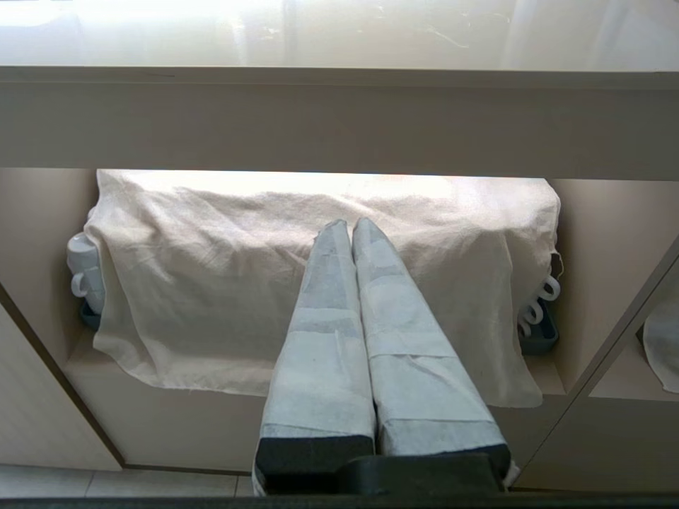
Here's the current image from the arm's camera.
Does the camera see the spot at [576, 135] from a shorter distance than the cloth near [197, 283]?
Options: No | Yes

Yes

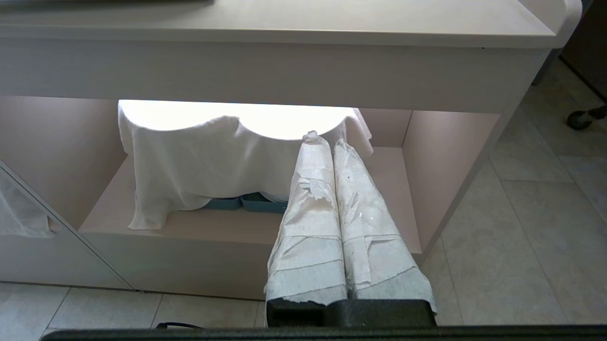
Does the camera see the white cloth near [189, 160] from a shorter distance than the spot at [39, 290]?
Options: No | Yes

Yes

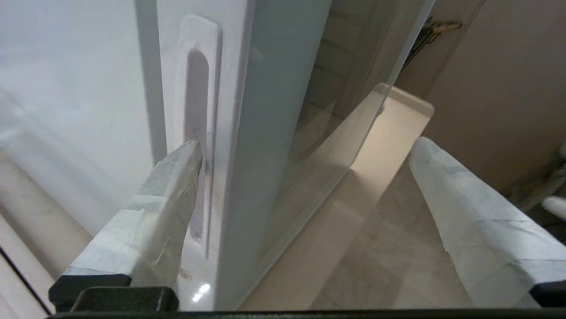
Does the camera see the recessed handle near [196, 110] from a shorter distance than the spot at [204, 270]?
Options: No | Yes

Yes

